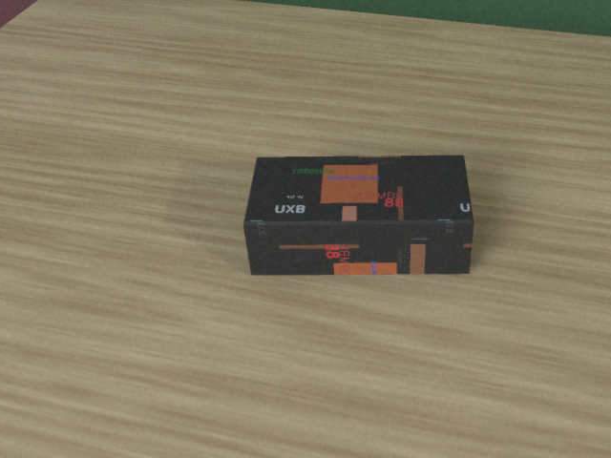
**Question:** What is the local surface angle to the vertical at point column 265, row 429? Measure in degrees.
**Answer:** 90°

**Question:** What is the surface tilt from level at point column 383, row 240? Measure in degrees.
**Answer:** 90°

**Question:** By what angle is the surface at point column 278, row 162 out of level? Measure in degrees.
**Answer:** 0°

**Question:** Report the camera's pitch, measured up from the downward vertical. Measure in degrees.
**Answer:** 50°

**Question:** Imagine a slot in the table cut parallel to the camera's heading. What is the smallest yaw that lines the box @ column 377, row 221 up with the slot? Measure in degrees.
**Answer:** 83°

